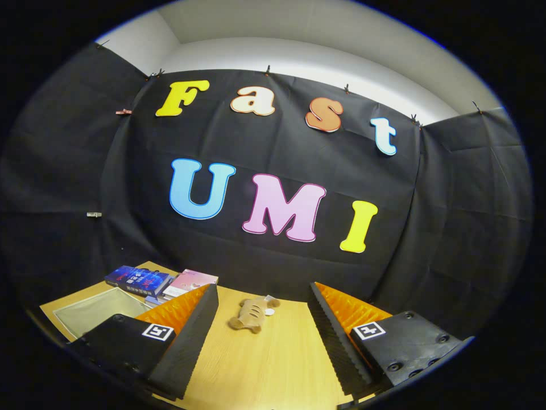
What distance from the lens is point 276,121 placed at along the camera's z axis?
923mm

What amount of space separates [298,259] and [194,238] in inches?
21.91

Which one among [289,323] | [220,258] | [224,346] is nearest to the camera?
[224,346]

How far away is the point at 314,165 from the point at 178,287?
2.890 ft

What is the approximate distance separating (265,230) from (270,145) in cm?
49.8

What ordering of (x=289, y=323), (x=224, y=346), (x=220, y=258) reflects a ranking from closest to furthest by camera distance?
(x=224, y=346) < (x=289, y=323) < (x=220, y=258)

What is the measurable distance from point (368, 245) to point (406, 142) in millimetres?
790

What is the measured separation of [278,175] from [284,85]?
0.678 meters

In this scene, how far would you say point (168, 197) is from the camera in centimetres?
90.4

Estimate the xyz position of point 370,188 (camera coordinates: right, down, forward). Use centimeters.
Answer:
(53.3, -10.6, 92.1)

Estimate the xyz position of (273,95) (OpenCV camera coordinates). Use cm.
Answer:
(1.1, -74.8, 93.1)

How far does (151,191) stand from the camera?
2.972ft

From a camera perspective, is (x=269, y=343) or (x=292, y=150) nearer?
(x=269, y=343)

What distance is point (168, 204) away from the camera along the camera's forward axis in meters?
0.903

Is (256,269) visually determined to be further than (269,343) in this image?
Yes

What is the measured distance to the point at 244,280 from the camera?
890mm

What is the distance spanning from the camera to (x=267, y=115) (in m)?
0.925

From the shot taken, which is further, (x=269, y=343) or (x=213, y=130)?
(x=213, y=130)

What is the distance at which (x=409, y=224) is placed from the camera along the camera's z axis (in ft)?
2.987

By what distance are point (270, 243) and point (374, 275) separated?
68.3 centimetres

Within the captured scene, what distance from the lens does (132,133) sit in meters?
0.912

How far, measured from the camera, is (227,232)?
2.945 feet

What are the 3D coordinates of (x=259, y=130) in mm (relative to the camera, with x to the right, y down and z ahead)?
(-68, -455, 922)
